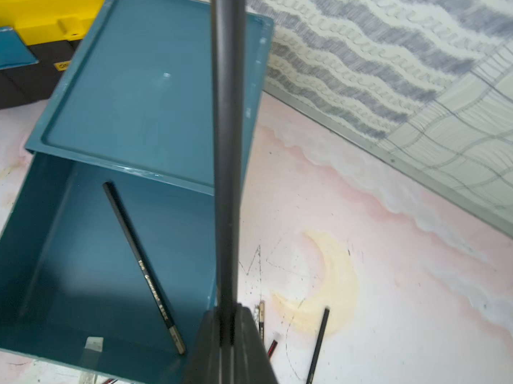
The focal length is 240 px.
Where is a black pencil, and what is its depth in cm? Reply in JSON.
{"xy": [108, 186], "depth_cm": 26.0}
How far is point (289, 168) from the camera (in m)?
0.46
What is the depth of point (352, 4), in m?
0.34
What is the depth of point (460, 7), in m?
0.29
